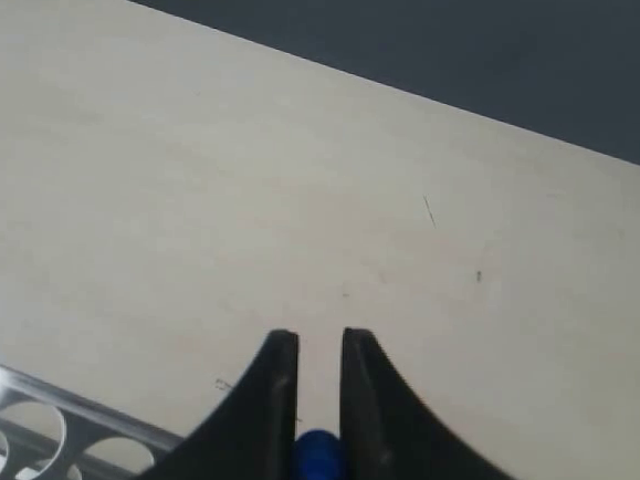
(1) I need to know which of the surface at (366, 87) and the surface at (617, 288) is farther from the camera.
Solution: The surface at (366, 87), it's more distant.
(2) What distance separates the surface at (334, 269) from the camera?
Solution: Close to 30.7 cm.
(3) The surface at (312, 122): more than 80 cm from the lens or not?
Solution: no
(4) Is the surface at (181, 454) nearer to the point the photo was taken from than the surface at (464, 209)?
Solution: yes
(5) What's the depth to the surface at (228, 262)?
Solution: Roughly 30.0 cm from the viewpoint.
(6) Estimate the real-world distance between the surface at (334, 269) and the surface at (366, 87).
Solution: 20.4 cm
